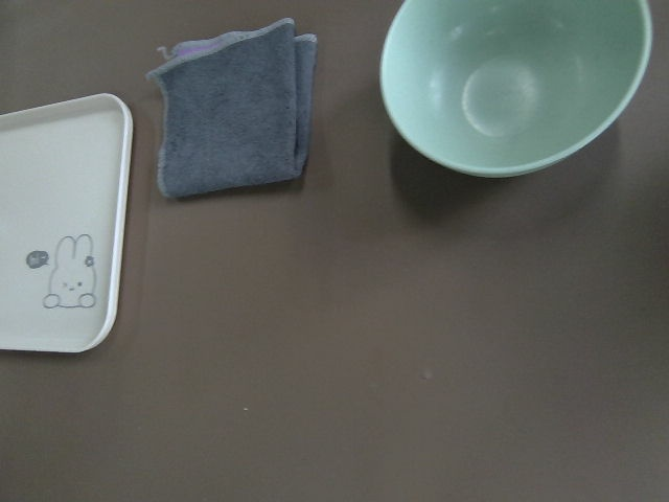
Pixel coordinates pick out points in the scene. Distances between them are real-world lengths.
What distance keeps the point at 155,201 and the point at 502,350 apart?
0.956ft

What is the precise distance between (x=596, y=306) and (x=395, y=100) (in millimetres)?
164

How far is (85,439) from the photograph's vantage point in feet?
1.282

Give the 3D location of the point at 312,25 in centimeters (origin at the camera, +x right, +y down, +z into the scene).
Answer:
(-1.8, -17.1, 36.8)

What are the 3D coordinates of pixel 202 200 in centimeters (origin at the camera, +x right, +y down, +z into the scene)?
(-10.6, -3.9, 38.3)

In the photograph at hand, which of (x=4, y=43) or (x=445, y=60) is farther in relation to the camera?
(x=4, y=43)

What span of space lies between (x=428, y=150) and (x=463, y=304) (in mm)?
98

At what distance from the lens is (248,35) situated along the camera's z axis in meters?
0.368

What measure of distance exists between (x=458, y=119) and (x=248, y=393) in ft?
0.769

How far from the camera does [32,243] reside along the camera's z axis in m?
0.444

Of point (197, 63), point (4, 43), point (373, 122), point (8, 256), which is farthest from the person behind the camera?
point (4, 43)

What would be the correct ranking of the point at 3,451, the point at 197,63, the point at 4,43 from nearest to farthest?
the point at 197,63 → the point at 3,451 → the point at 4,43

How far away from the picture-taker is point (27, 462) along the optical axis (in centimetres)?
41.0

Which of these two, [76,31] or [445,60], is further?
[76,31]

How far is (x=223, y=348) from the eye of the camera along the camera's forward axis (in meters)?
0.355

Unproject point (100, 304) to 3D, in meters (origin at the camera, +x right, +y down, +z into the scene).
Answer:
(-0.195, 0.046, 0.402)

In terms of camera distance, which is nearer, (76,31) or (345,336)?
(345,336)

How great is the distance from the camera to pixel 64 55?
47.1 centimetres

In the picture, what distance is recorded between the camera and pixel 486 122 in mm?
305

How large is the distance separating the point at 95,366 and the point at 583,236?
0.376 meters

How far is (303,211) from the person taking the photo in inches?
13.72

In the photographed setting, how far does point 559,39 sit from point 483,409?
22.7cm

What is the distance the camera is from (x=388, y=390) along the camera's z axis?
30.7 centimetres
